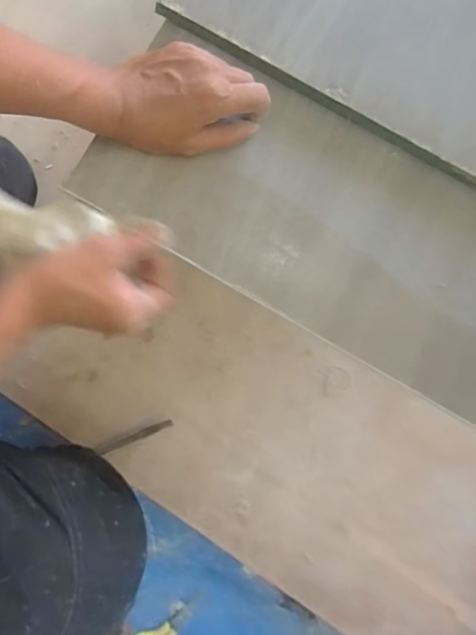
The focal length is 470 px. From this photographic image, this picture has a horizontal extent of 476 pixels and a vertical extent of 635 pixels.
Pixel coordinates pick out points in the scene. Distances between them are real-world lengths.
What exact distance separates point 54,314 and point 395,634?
659mm

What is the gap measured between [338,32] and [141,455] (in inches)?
22.07

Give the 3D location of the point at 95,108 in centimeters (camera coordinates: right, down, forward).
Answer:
(-10.2, -15.3, 30.8)

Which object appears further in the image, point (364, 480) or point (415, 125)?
point (364, 480)

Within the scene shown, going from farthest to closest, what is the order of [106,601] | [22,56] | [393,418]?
1. [393,418]
2. [106,601]
3. [22,56]

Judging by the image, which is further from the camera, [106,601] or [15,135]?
[15,135]

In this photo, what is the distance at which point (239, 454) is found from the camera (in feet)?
2.369

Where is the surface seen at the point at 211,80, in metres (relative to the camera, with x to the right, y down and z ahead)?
(-0.017, -0.179, 0.327)

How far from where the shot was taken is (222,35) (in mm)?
361

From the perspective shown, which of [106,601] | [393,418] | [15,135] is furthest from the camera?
[393,418]

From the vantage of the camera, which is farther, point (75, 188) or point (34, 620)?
point (34, 620)

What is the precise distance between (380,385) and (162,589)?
1.287 ft

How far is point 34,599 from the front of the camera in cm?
45.1

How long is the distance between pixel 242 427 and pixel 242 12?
0.531 meters

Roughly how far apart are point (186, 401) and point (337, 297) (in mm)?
330

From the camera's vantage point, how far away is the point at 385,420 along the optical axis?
0.762m

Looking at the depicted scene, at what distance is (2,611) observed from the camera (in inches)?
17.34

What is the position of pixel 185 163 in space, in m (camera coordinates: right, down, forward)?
(-0.044, -0.136, 0.391)

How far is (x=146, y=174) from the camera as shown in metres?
0.385

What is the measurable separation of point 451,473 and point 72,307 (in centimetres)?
61.7

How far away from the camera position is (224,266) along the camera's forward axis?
410 millimetres

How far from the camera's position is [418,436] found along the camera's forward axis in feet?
2.532

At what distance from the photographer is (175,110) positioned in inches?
13.10
